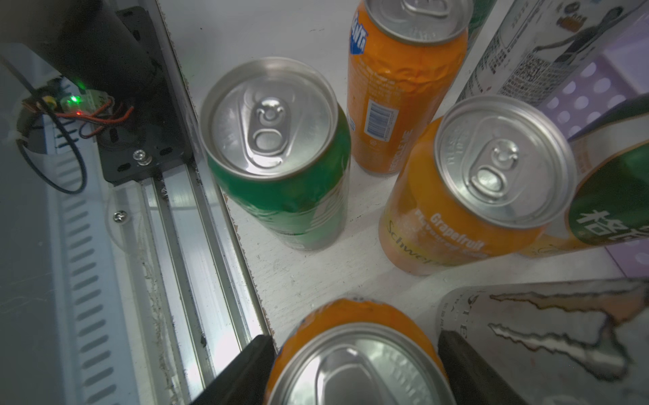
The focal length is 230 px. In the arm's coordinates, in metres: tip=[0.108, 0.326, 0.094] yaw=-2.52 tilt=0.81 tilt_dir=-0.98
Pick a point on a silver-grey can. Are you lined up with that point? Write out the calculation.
Silver-grey can: pixel (559, 336)
Spot straight below the gripper: (343, 323)
Error right in the picture ~ 0.074 m
Error up in the picture ~ 0.005 m (measured parallel to the ground, though from here the point appears below the landing spot)
Picture right, in the arm's axes = (cos(yaw), sin(yaw)) = (cos(-2.52), sin(-2.52)) = (-0.813, -0.582)
Picture up, in the arm's axes = (-sin(yaw), cos(yaw)) = (0.582, -0.813)
Move = error right * picture right + error up * picture up = 0.074 * (-0.813, -0.582) + 0.005 * (0.582, -0.813) = (-0.057, -0.047) m
Target = tip + move = (0.108, 0.326) + (-0.057, -0.047) = (0.051, 0.279) m
Distance to move = sqrt((-0.057)**2 + (-0.047)**2) = 0.074 m
Lined up (within 0.02 m)? 0.074 >= 0.02, so no
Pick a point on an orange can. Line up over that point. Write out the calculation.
Orange can: pixel (485, 184)
Spot straight below the gripper: (343, 323)
Error right in the picture ~ 0.047 m
Error up in the picture ~ 0.054 m
Picture right, in the arm's axes = (cos(yaw), sin(yaw)) = (cos(-2.52), sin(-2.52)) = (-0.813, -0.582)
Picture up, in the arm's axes = (-sin(yaw), cos(yaw)) = (0.582, -0.813)
Move = error right * picture right + error up * picture up = 0.047 * (-0.813, -0.582) + 0.054 * (0.582, -0.813) = (-0.007, -0.071) m
Target = tip + move = (0.108, 0.326) + (-0.007, -0.071) = (0.101, 0.255) m
Distance to move = sqrt((-0.007)**2 + (-0.071)**2) = 0.071 m
Already lined up (within 0.02 m)? 0.071 >= 0.02, so no
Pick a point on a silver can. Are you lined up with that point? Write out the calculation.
Silver can: pixel (551, 35)
Spot straight below the gripper: (343, 323)
Error right in the picture ~ 0.101 m
Error up in the picture ~ 0.137 m
Picture right, in the arm's axes = (cos(yaw), sin(yaw)) = (cos(-2.52), sin(-2.52)) = (-0.813, -0.582)
Picture up, in the arm's axes = (-sin(yaw), cos(yaw)) = (0.582, -0.813)
Move = error right * picture right + error up * picture up = 0.101 * (-0.813, -0.582) + 0.137 * (0.582, -0.813) = (-0.002, -0.170) m
Target = tip + move = (0.108, 0.326) + (-0.002, -0.170) = (0.106, 0.156) m
Distance to move = sqrt((-0.002)**2 + (-0.170)**2) = 0.170 m
Lined up (within 0.02 m)? 0.170 >= 0.02, so no
